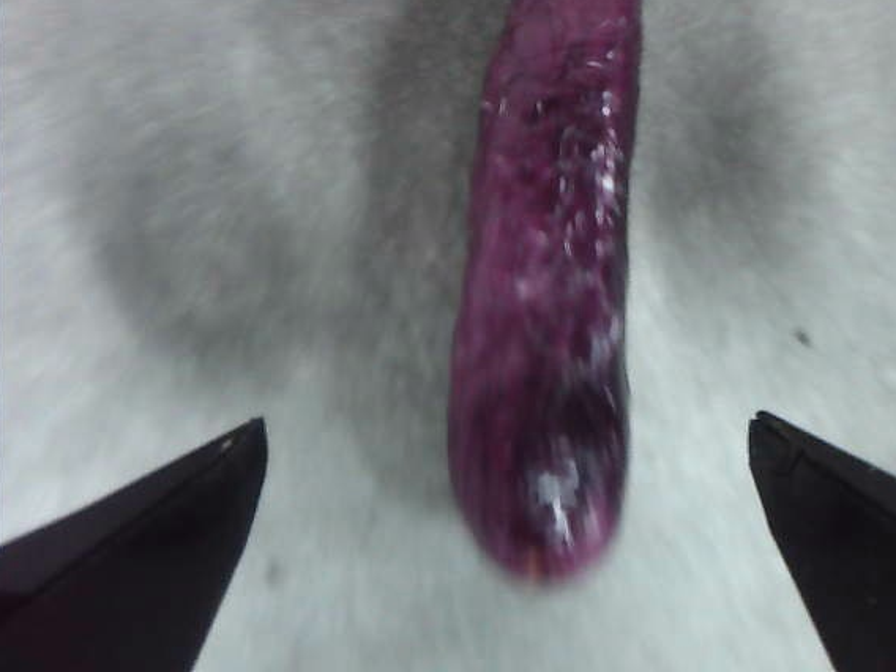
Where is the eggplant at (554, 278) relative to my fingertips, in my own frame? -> right by 1.0 cm, up by 2.1 cm, forward by 3.2 cm
